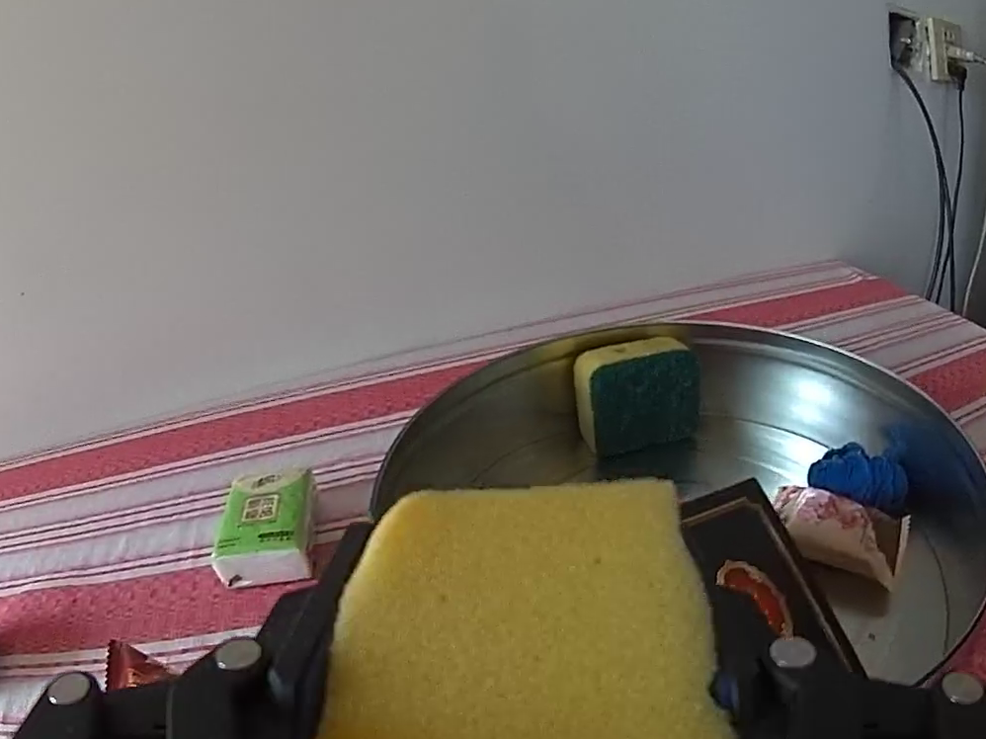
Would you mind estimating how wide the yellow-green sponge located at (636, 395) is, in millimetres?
I'd say 71mm.

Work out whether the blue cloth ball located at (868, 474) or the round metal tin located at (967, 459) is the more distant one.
The blue cloth ball sits farther back.

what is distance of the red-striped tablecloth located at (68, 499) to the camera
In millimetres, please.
Close to 345mm.

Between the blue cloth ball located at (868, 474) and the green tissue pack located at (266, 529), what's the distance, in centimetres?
~30.0cm

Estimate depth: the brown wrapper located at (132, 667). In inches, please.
I'd estimate 7.6in.

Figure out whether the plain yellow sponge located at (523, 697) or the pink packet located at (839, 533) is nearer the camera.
The nearer one is the plain yellow sponge.

